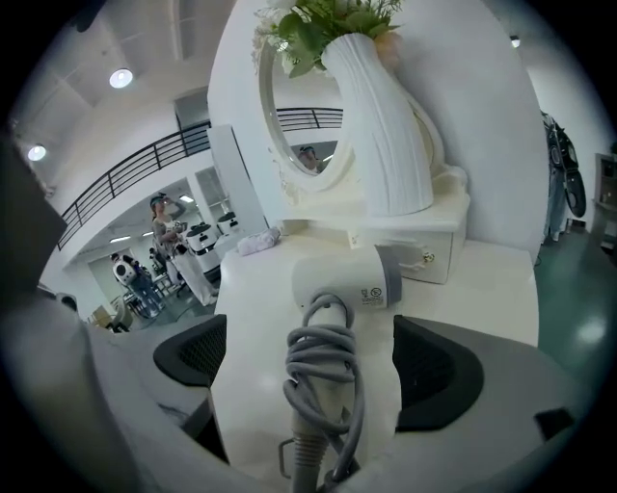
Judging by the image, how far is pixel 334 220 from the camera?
0.26m

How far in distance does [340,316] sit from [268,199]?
1.15 meters

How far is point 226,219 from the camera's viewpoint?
263.5cm

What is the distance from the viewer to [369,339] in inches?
4.93

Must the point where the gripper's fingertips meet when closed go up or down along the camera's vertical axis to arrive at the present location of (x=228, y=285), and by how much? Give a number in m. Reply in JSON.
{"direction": "down", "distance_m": 0.056}

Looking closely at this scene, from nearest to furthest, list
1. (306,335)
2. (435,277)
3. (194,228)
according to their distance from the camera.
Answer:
1. (306,335)
2. (435,277)
3. (194,228)

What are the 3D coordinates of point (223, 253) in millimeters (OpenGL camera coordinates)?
(-863, -80, -1357)

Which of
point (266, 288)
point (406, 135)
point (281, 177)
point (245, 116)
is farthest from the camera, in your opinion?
point (245, 116)

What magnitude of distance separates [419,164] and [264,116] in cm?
68.9

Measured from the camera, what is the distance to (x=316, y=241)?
44.6 centimetres

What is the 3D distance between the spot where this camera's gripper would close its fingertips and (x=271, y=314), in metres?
0.13

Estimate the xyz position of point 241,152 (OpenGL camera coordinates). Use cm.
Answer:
(-65.8, 92.6, -122.2)

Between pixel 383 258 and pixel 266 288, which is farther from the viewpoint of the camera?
pixel 266 288

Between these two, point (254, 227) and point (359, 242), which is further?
point (254, 227)

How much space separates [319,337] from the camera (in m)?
0.08

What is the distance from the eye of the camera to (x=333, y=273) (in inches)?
5.40

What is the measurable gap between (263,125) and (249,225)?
1041 millimetres

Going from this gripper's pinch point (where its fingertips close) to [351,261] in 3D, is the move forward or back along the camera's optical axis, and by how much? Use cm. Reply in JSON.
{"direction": "forward", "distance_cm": 3.3}

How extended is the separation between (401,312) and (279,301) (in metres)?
0.18

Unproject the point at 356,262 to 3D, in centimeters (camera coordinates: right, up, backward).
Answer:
(4.7, -1.6, -13.7)

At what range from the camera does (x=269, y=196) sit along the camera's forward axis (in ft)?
3.51

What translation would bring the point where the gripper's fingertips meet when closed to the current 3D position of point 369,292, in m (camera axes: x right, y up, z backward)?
(0.065, 0.009, -0.021)

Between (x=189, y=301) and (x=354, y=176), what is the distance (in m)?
3.11

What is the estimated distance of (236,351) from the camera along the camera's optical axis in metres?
0.16

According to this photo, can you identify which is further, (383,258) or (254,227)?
(254,227)

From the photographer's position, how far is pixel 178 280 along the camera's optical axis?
7.909 ft

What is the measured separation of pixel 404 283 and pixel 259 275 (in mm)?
313
